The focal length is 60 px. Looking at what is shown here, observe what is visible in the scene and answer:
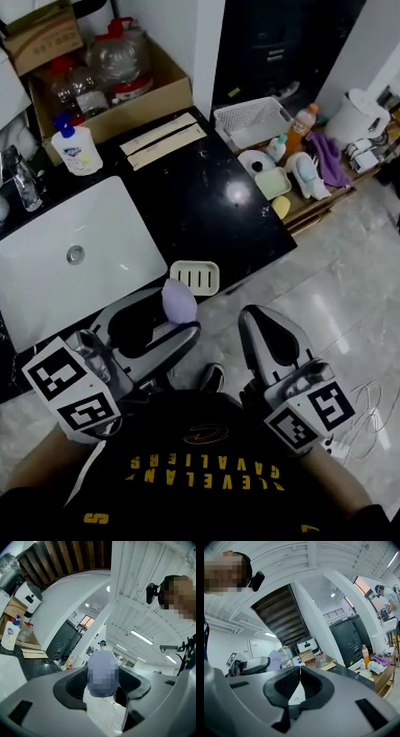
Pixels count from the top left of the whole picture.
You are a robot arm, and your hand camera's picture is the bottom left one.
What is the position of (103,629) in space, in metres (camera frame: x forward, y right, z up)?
(5.939, 0.531, 0.981)

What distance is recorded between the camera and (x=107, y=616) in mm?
1652

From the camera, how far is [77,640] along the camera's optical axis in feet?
6.430

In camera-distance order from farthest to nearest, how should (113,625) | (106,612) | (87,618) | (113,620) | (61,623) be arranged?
(87,618) → (113,625) → (113,620) → (106,612) → (61,623)

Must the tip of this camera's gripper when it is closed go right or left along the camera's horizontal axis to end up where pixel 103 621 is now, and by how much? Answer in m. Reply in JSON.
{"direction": "right", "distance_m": 0.148}

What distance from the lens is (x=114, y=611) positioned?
227.8 centimetres

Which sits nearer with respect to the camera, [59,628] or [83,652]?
[59,628]

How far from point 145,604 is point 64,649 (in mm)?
2474

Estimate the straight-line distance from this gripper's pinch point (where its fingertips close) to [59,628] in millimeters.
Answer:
1097

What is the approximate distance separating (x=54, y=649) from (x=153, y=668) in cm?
676.9

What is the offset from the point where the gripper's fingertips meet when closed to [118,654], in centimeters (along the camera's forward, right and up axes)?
(472.5, 174.9, -130.0)

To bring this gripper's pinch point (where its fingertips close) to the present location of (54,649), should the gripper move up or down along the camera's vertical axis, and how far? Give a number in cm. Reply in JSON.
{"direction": "down", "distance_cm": 13.9}

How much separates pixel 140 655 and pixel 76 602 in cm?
546.7

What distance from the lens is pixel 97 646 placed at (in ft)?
18.359

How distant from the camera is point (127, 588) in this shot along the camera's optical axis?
1.141 meters

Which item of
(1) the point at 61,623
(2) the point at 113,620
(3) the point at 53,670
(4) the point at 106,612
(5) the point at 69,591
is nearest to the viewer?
(3) the point at 53,670

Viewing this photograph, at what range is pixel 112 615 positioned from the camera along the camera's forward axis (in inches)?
101.21

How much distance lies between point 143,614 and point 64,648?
8.340 ft

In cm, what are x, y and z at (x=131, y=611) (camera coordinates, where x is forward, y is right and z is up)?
(175.9, 120.4, 98.2)

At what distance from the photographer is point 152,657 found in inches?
137.33

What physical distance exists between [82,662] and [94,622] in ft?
3.510

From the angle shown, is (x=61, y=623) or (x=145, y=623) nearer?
(x=61, y=623)

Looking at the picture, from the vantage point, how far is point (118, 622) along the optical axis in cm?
274.8

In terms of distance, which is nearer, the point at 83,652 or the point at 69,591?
the point at 69,591

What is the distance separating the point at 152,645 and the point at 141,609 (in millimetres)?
2414

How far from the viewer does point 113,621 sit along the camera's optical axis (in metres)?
2.936

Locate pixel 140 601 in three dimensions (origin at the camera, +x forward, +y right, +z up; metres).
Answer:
(1.245, 1.194, 1.108)
